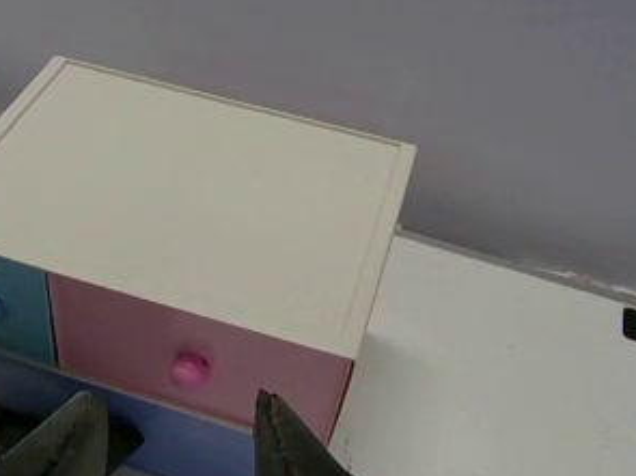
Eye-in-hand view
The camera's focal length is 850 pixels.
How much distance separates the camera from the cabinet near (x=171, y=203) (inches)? Roughly 17.3 inches
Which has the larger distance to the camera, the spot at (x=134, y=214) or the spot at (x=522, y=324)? The spot at (x=522, y=324)
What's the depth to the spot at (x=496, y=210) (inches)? Roughly 27.5 inches
